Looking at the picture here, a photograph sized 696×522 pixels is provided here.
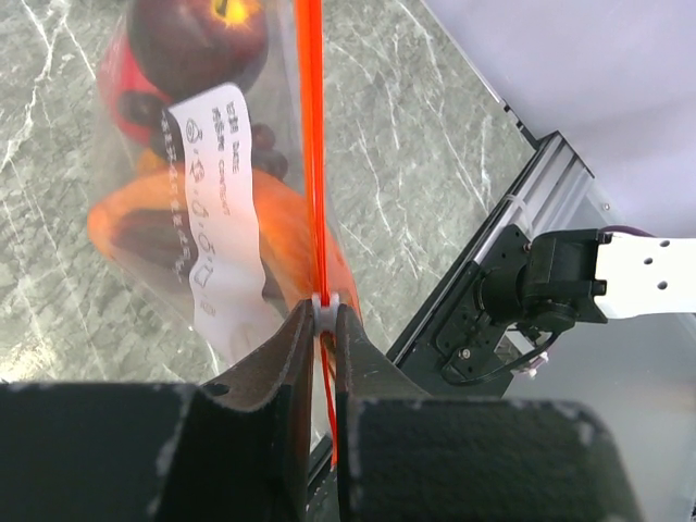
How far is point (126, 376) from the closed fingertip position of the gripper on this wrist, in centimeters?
25.4

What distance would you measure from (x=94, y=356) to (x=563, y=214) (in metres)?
0.583

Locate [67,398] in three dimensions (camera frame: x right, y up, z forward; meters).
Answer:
(-0.022, -0.011, 0.033)

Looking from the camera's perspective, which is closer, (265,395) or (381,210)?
(265,395)

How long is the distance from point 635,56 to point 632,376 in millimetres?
424

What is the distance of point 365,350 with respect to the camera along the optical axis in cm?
10.0

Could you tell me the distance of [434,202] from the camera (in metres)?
0.497

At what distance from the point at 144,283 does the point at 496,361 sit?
0.374 metres

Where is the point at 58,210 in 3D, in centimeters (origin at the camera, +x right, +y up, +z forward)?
(-22.5, 4.2, 32.9)

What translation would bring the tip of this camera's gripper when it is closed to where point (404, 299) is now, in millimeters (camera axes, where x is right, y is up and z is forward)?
(67, -20, 305)

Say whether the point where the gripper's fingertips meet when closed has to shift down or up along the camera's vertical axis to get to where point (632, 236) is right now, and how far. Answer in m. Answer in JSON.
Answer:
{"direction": "up", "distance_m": 0.040}

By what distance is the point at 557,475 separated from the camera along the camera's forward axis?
1.17 inches

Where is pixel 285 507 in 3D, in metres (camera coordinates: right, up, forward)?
(-0.012, -0.047, 0.082)

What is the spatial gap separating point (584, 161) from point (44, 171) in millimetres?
670

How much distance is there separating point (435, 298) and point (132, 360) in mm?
304

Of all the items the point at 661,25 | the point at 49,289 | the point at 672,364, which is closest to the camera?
the point at 49,289

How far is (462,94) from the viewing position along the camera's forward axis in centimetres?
55.3

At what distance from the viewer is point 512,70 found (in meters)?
0.594

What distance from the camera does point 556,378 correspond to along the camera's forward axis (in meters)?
0.530

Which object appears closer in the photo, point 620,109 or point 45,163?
point 45,163

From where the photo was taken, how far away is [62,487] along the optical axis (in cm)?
2.9

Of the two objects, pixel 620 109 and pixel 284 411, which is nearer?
pixel 284 411

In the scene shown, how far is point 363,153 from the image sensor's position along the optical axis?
0.466 metres

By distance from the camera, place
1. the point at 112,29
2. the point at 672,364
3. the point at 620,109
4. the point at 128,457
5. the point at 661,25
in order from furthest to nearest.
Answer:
the point at 672,364, the point at 620,109, the point at 661,25, the point at 112,29, the point at 128,457

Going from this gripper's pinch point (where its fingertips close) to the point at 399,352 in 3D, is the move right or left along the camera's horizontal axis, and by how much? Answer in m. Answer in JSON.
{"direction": "right", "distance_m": 0.061}

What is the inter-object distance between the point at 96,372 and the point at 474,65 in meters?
0.573

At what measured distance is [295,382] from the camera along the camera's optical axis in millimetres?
87
